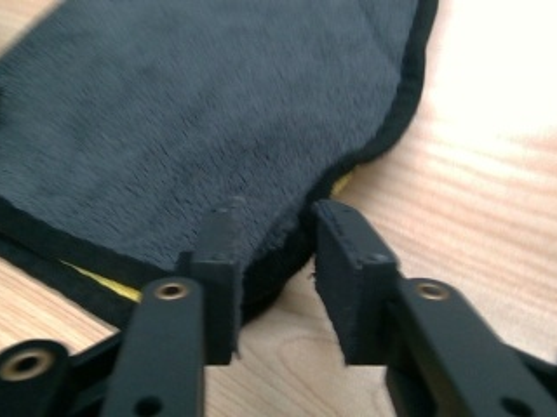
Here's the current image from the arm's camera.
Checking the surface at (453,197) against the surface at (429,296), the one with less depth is the surface at (429,296).
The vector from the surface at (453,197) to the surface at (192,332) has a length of 0.122m.
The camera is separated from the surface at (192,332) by 0.058m.
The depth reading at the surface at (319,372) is 0.117m.
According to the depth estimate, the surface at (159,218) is 0.134m from the camera.
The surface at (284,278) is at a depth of 0.111m.
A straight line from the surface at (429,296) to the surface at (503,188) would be 0.099m long.
